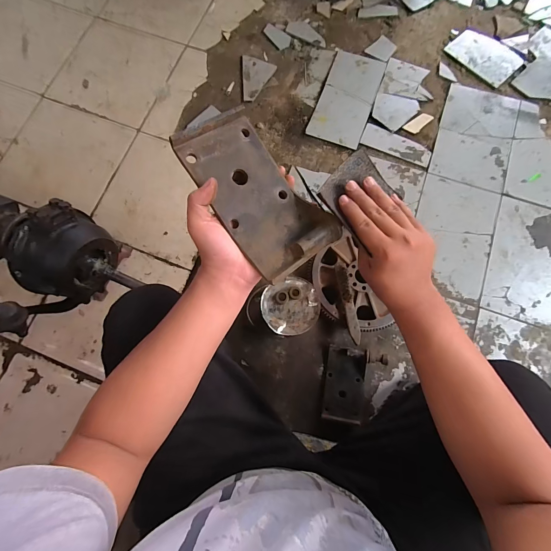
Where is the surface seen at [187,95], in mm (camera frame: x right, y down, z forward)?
(-304, -621, 1018)

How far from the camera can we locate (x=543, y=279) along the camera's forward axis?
34.91 inches

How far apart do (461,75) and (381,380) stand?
1.065m

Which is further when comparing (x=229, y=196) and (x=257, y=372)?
(x=257, y=372)

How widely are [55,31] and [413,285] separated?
1.408 meters

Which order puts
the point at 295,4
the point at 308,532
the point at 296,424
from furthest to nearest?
the point at 295,4 → the point at 296,424 → the point at 308,532

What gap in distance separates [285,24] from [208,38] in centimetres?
27.9

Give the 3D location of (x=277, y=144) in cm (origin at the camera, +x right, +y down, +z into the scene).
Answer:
(0.6, -44.7, 100.8)

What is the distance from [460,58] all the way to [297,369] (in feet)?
3.927

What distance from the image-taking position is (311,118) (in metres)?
1.005

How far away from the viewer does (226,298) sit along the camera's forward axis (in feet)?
1.168

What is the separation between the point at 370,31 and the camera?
1057 mm

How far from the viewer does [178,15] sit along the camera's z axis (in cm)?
105.1

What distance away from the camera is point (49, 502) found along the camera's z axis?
224 millimetres

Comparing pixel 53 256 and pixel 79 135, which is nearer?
pixel 53 256

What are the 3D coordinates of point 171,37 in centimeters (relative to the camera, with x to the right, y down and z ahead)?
(-36.5, -83.0, 103.2)

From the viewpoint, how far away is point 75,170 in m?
0.980

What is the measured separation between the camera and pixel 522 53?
102.3 centimetres

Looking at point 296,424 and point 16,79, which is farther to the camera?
point 16,79

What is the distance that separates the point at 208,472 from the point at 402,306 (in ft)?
1.097

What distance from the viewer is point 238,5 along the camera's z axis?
105.7cm

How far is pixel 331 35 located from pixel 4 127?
1153 millimetres

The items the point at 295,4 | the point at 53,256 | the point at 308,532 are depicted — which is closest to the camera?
the point at 308,532
